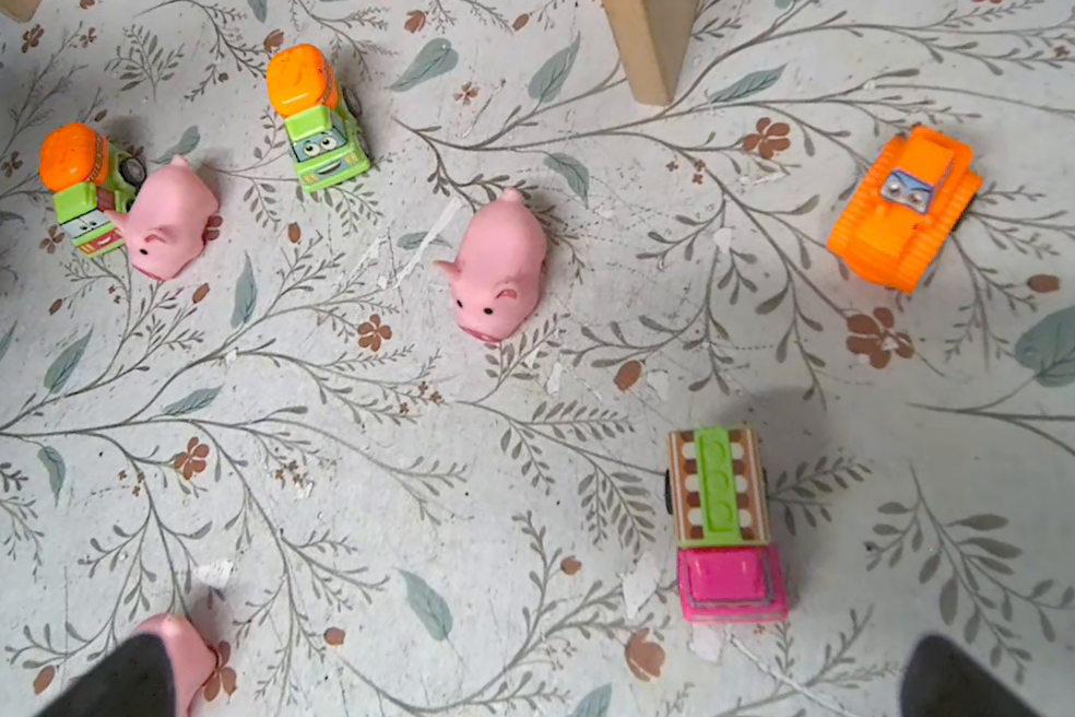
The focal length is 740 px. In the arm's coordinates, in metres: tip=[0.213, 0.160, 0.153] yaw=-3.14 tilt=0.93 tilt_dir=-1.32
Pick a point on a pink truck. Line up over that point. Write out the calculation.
Pink truck: pixel (724, 538)
Going straight down, the gripper lands at: (683, 635)
Gap right in the image: about 0.017 m
Gap up in the image: about 0.022 m
Image right, in the arm's axes = (cos(yaw), sin(yaw)) = (cos(-3.14), sin(-3.14)) = (-1.000, -0.002)
Image up, in the arm's axes = (-sin(yaw), cos(yaw)) = (0.002, -1.000)
Move = gap right * image right + gap up * image up = 0.017 * (-1.000, -0.002) + 0.022 * (0.002, -1.000) = (-0.017, -0.022) m
New position = tip + move = (0.213, 0.160) + (-0.017, -0.022) = (0.196, 0.138) m
Length of the move = sqrt((-0.017)^2 + (-0.022)^2) = 0.028 m
Already lined up (within 0.02 m)? 0.028 >= 0.02, so no
